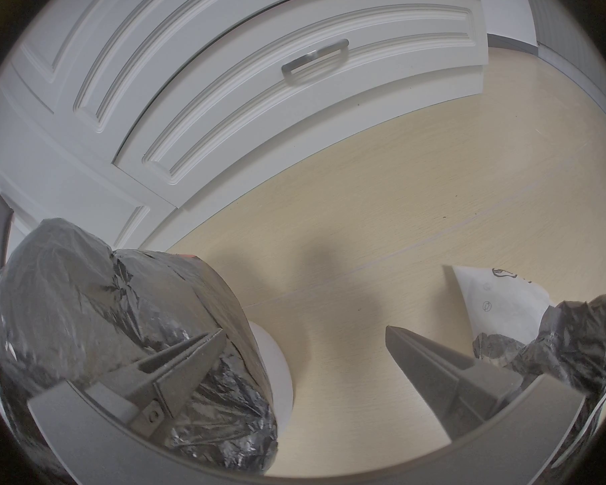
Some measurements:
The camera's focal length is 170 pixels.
What's the additional depth of the spot at 146,180 compared with the spot at 312,334?
Answer:
75 millimeters
In terms of depth, which comes first from the camera: the spot at 321,132 or the spot at 442,321?
Answer:
the spot at 442,321
Please report the distance between the lens and the spot at 347,296.
Answer:
196 millimeters
